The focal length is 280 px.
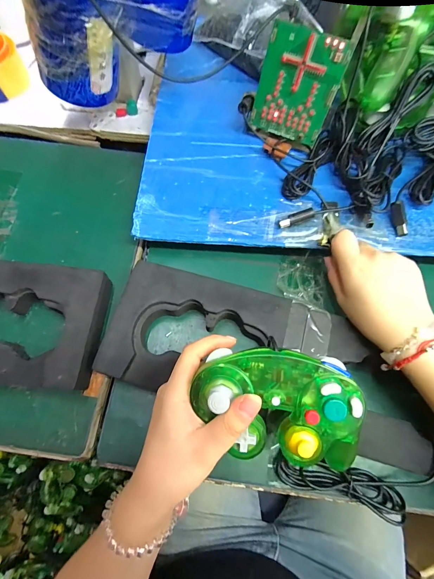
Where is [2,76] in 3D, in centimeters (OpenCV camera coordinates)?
(-32.2, -32.0, 42.3)

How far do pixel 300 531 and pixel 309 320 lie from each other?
34.1 cm

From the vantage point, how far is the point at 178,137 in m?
0.39

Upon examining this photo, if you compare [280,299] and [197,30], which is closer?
[280,299]

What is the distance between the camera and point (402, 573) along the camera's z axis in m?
0.41

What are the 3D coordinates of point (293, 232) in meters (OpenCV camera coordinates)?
(0.090, -0.067, 0.332)

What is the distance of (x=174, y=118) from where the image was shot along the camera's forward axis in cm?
39.8

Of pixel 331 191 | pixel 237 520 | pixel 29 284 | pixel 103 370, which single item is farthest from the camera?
pixel 237 520

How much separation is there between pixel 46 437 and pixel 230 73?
53.3cm

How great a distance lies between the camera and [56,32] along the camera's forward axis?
0.29 metres

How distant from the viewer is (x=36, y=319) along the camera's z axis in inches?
13.00

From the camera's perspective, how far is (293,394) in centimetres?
22.0

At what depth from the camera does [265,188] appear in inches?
14.09

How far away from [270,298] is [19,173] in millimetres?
391

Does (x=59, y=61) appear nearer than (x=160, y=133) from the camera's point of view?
Yes

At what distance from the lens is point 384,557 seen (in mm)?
396

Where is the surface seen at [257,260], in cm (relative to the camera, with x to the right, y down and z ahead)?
(5.2, -3.8, 36.3)

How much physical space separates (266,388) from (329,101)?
323 millimetres

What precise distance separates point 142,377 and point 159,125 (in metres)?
0.34

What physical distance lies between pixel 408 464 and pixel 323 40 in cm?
42.5

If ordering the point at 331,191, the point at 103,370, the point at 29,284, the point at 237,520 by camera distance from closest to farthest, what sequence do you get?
the point at 103,370 < the point at 29,284 < the point at 331,191 < the point at 237,520

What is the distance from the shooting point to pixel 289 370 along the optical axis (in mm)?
220

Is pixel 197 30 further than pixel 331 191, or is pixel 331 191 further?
pixel 197 30
